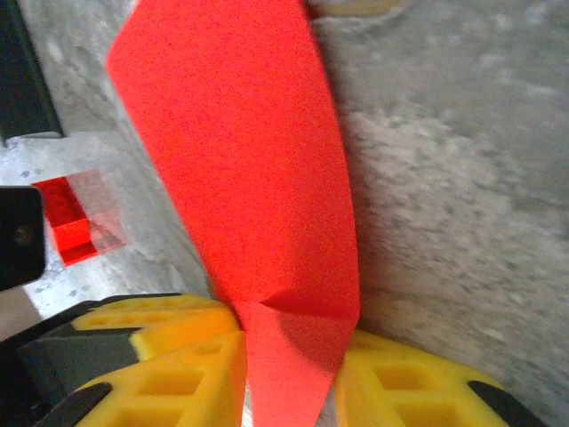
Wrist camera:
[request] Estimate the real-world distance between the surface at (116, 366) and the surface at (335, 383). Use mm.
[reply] ~78 millimetres
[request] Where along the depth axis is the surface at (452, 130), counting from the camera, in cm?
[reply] Around 5.7 centimetres.
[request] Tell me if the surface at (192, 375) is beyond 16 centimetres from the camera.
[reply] no
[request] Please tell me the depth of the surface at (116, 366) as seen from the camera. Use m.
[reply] Its depth is about 0.121 metres.
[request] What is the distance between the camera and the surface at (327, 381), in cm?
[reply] Roughly 10.1 centimetres.
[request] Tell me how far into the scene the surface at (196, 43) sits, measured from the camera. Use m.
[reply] 0.093 metres or so.
